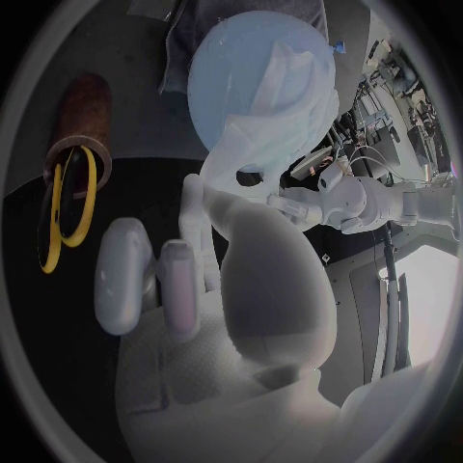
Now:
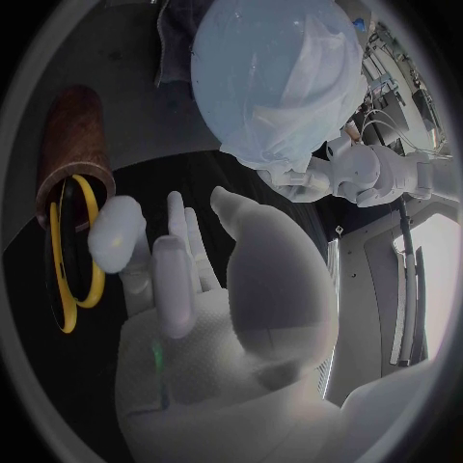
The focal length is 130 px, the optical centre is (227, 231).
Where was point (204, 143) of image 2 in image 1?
[195, 152]
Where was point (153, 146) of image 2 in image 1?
[150, 145]
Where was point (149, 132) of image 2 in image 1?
[148, 132]
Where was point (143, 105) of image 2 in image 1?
[146, 107]
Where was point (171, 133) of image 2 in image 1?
[167, 137]
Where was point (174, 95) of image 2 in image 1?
[173, 104]
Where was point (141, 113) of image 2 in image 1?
[143, 113]
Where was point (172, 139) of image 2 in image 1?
[167, 143]
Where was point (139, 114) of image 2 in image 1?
[142, 114]
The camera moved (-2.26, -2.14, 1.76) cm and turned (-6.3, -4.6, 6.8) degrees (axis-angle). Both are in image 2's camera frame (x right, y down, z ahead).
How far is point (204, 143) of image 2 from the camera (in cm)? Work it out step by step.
Same point in image 1: (195, 152)
Lens distortion: too large to triangulate
Depth ≈ 30.6 cm
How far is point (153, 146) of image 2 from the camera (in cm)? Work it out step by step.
Same point in image 1: (150, 145)
Lens distortion: too large to triangulate
Depth ≈ 21.1 cm
